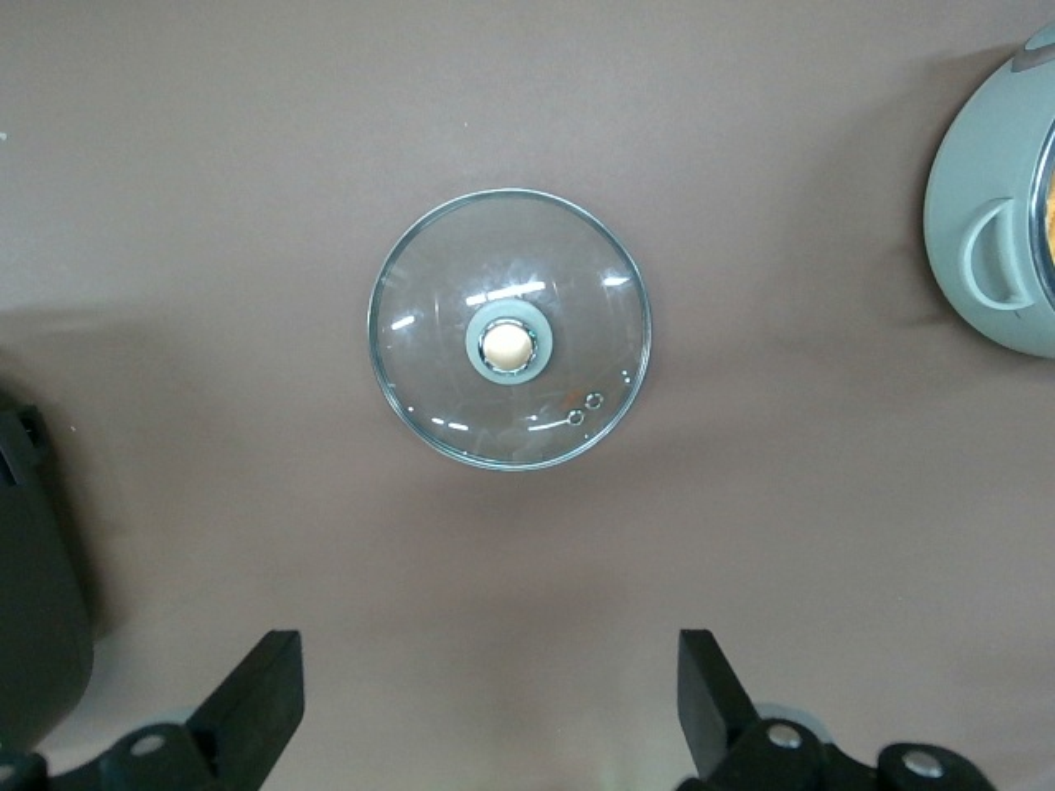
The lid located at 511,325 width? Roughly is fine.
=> 24 centimeters
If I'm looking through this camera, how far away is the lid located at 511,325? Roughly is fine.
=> 50 centimeters
